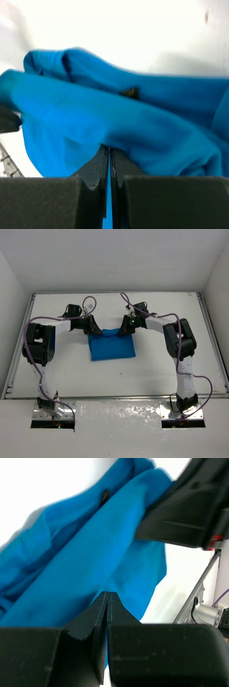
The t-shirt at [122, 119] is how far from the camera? about 12.5 cm
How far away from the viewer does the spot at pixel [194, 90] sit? about 11.3 cm
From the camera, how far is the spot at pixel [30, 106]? about 18.1 cm
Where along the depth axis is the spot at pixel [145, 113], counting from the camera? about 12.2 cm
